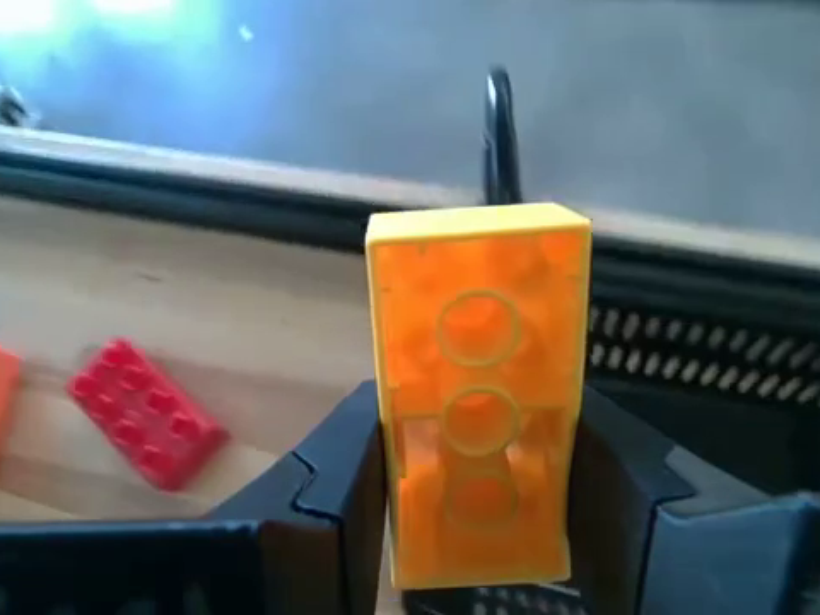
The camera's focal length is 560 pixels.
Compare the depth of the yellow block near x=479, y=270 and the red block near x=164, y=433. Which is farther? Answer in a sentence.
Of the yellow block near x=479, y=270 and the red block near x=164, y=433, the one farther from the camera is the red block.
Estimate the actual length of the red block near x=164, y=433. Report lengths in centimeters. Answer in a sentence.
The estimate for the length of the red block near x=164, y=433 is 6.6 centimetres.
